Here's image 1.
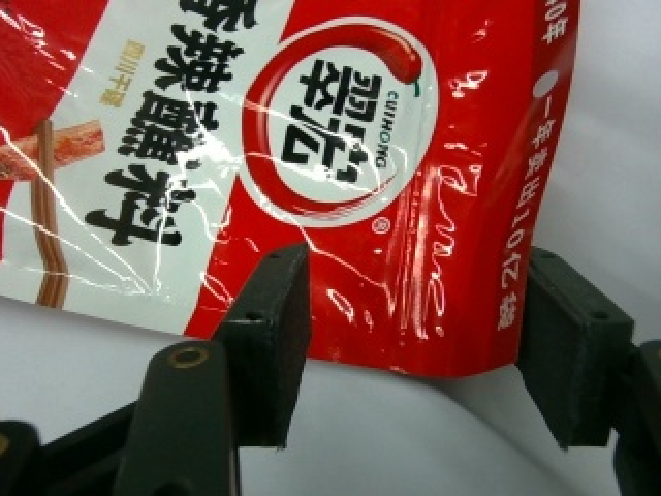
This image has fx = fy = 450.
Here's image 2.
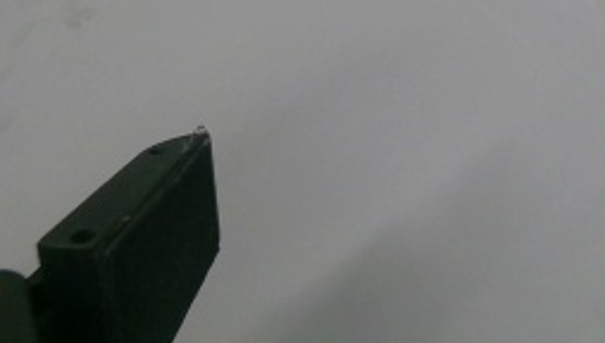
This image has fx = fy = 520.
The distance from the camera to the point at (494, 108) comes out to 16.5 centimeters.
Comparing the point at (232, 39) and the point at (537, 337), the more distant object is the point at (232, 39).
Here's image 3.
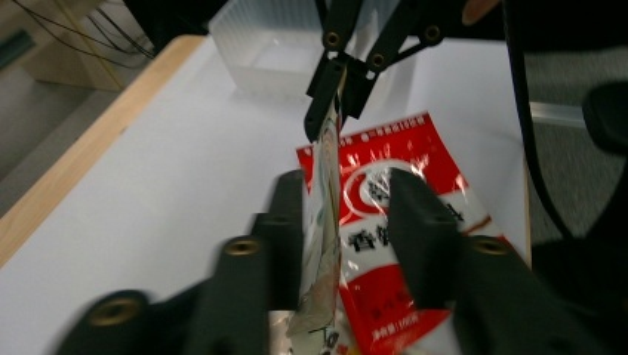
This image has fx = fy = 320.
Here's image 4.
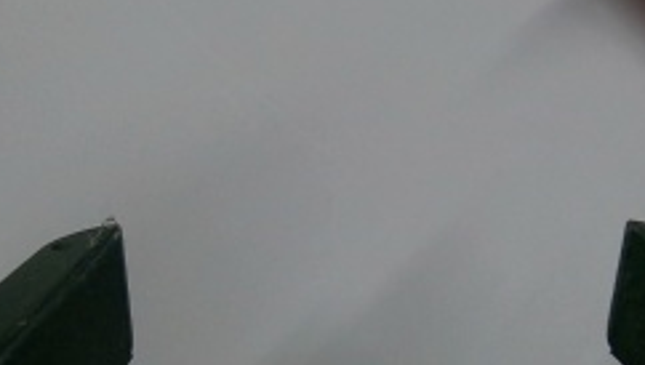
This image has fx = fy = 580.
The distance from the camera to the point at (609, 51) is 20.7 centimeters.
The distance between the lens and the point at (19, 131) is 19.0 centimeters.
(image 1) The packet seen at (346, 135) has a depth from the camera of 14.2 centimeters.
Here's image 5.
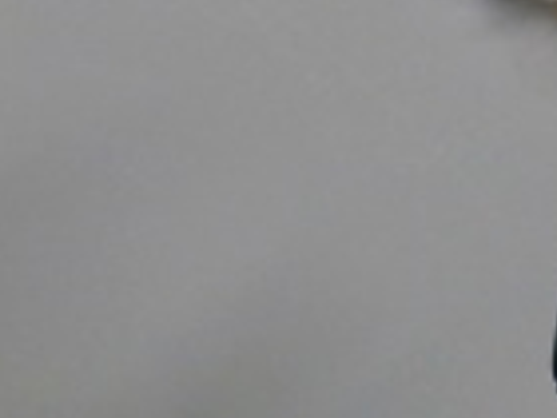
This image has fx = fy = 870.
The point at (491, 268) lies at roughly 19.0 centimeters from the camera.
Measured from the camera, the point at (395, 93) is 22.1 centimeters away.
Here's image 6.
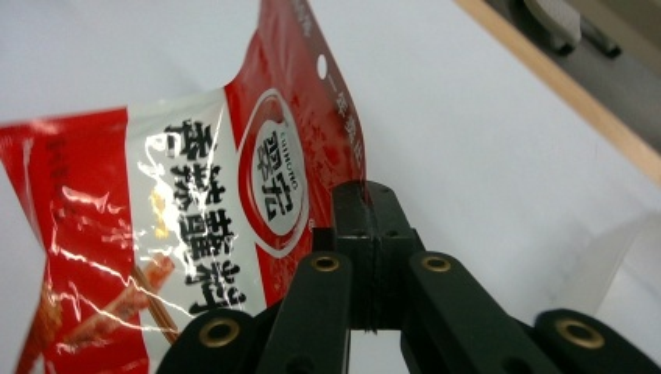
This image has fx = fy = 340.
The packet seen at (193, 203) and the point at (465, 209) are 19.3 centimeters apart.
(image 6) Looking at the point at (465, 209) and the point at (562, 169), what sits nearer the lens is the point at (465, 209).
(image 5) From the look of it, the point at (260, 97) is 21.5 centimeters from the camera.
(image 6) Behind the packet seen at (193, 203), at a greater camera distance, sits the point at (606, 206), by 11.0 centimeters.
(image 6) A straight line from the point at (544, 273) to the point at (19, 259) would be 33.0 centimeters long.
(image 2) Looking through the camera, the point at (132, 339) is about 7.4 centimeters away.
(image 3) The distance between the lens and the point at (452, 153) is 35.2 centimeters.
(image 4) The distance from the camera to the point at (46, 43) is 21.7 centimeters.
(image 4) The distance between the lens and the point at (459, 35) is 21.4 centimeters.
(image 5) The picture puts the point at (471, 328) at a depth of 18.0 centimeters.
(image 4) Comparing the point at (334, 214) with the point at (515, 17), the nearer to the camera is the point at (334, 214).
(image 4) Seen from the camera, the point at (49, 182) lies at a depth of 17.6 centimeters.
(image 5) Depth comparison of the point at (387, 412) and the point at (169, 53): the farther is the point at (169, 53).
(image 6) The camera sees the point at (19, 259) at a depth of 16.9 centimeters.
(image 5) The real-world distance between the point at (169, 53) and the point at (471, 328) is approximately 10.0 centimeters.
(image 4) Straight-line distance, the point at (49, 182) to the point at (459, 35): 14.9 centimeters.
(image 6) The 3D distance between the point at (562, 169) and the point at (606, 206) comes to 5.0 centimeters.
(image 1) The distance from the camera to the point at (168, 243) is 13.5 centimeters.
